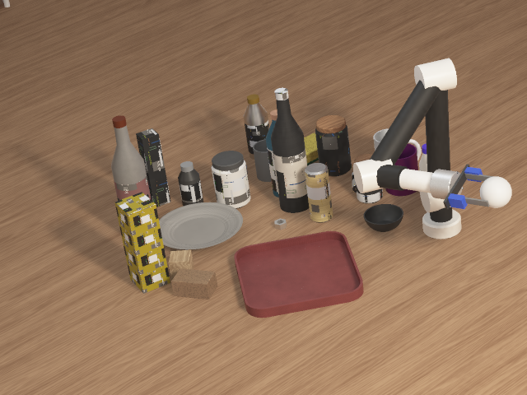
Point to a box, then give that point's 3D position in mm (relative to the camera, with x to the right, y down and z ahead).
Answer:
(142,242), at (-260, 97, 3092)

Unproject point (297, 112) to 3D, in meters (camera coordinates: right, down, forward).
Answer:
(0.091, -0.227, 3.820)

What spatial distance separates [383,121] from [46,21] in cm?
138.6

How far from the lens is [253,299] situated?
3.068m

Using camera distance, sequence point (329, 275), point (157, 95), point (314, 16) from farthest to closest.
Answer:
point (314, 16) → point (157, 95) → point (329, 275)

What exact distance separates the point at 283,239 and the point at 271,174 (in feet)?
0.818

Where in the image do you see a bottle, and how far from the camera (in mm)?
(255, 123), 3563 mm

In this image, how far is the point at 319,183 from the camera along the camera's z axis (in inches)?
128.23

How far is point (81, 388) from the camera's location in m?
2.873

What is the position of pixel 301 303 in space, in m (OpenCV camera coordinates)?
(0.080, 0.221, 3.005)

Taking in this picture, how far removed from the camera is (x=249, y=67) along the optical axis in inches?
161.47

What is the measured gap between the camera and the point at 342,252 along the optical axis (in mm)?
3188

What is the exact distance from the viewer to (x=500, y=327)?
2.880 metres

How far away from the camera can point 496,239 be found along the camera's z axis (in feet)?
10.379

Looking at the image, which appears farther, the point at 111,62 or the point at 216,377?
the point at 111,62

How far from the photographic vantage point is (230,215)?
3369mm

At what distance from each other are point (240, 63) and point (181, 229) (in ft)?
2.984

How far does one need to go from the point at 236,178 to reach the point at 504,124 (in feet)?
2.385

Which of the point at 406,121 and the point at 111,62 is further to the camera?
the point at 111,62
